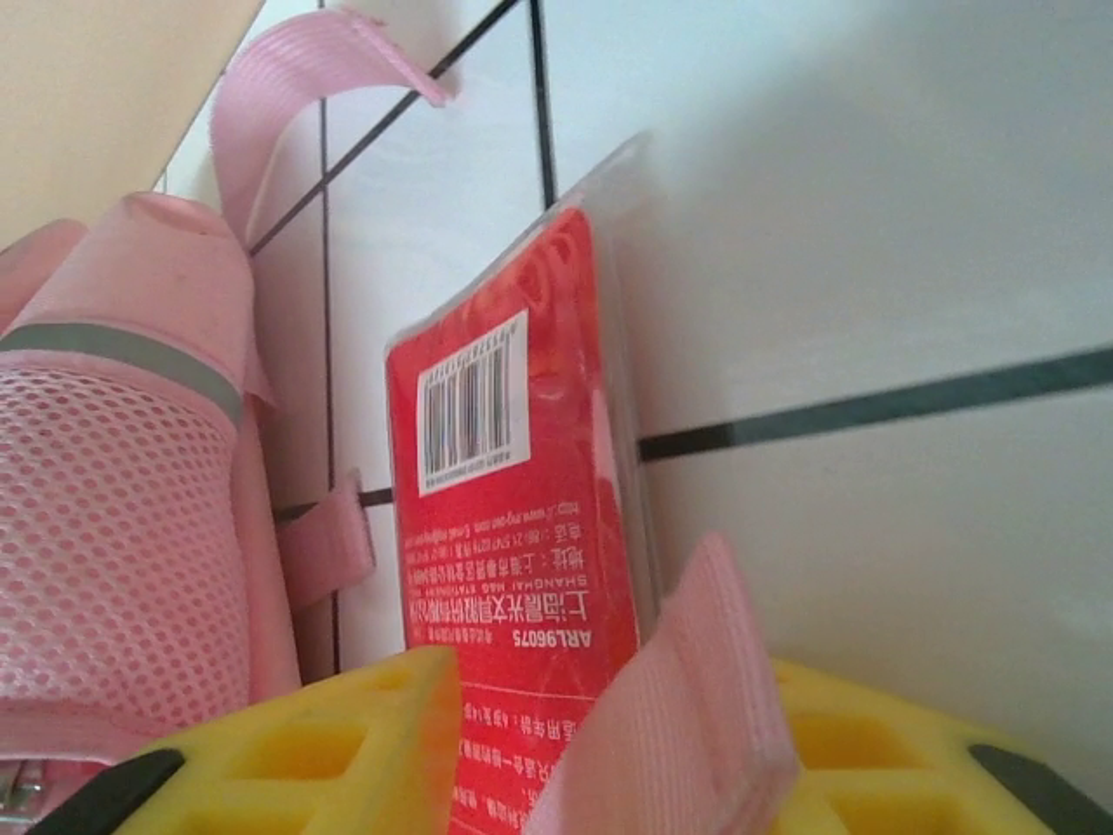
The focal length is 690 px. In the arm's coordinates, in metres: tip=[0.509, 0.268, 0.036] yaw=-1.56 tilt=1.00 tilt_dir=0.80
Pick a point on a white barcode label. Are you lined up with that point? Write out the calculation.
White barcode label: pixel (473, 404)
Where the gripper would land, going straight down: (618, 669)
Offset right in the picture ≈ -0.036 m
Offset up in the picture ≈ 0.045 m
Picture right, in the arm's axes = (cos(yaw), sin(yaw)) = (cos(-1.56), sin(-1.56)) = (0.011, -1.000)
Picture up, in the arm's axes = (-sin(yaw), cos(yaw)) = (1.000, 0.011)
Move = offset right × picture right + offset up × picture up = -0.036 × (0.011, -1.000) + 0.045 × (1.000, 0.011) = (0.045, 0.036) m
New position = tip + move = (0.509, 0.268) + (0.045, 0.036) = (0.554, 0.304) m
Length of the move = √(0.045² + 0.036²) = 0.058 m
Lined up (within 0.02 m)? 0.058 ≥ 0.02, so no
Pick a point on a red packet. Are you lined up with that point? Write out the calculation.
Red packet: pixel (505, 521)
Where the gripper would land, going straight down: (618, 669)
Offset right in the picture ≈ -0.026 m
Offset up in the picture ≈ 0.022 m
Picture right, in the arm's axes = (cos(yaw), sin(yaw)) = (cos(-1.56), sin(-1.56)) = (0.011, -1.000)
Picture up, in the arm's axes = (-sin(yaw), cos(yaw)) = (1.000, 0.011)
Move = offset right × picture right + offset up × picture up = -0.026 × (0.011, -1.000) + 0.022 × (1.000, 0.011) = (0.022, 0.026) m
New position = tip + move = (0.509, 0.268) + (0.022, 0.026) = (0.531, 0.294) m
Length of the move = √(0.022² + 0.026²) = 0.034 m
Lined up (within 0.02 m)? 0.034 ≥ 0.02, so no
